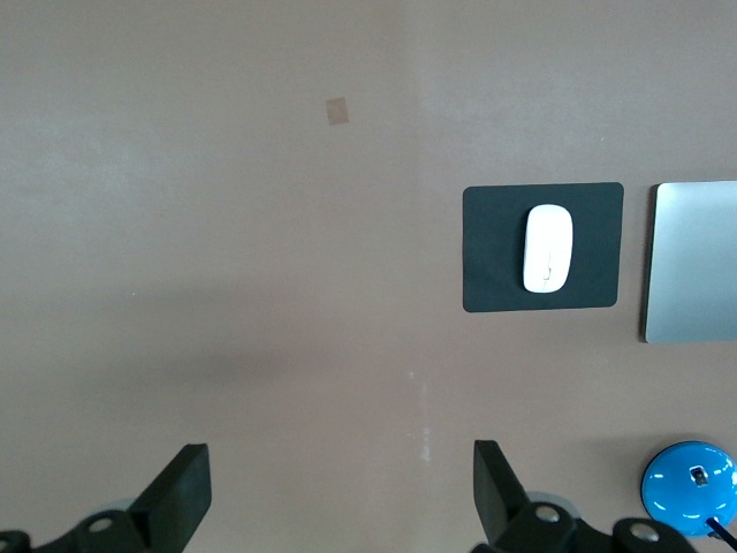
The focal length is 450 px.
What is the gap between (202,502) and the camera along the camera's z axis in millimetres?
144

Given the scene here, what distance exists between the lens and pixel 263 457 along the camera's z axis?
617mm

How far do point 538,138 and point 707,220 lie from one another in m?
0.246

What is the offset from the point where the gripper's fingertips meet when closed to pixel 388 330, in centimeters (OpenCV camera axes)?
(3.2, 0.2, 42.5)

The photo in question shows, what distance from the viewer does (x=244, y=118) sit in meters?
0.538

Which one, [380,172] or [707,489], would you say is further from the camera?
[707,489]

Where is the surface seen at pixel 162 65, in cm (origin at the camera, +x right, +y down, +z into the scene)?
(-24.8, -25.7, 52.5)

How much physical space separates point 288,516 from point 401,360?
0.928 feet

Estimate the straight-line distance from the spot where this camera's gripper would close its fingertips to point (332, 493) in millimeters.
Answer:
524

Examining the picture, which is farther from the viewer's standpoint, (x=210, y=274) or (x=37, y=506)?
(x=37, y=506)

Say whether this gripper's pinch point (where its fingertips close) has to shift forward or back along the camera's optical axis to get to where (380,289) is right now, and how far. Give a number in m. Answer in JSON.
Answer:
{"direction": "forward", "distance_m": 0.415}

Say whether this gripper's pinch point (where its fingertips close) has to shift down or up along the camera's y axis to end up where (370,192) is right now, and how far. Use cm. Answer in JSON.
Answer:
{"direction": "up", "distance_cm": 17.3}

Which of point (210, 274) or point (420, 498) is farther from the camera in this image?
point (420, 498)

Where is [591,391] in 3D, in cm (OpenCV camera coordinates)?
(30.2, 15.1, 61.2)

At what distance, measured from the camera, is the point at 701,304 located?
588 millimetres

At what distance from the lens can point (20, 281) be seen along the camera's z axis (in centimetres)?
56.6

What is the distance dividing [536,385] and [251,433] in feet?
1.296

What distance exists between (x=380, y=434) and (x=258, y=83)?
1.574ft

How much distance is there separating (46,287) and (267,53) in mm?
407

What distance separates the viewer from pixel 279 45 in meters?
0.525

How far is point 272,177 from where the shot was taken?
0.552m

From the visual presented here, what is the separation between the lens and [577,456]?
62.9 centimetres

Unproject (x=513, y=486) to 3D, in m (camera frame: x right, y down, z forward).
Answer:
(0.037, 0.054, 0.117)

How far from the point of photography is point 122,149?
1.776ft
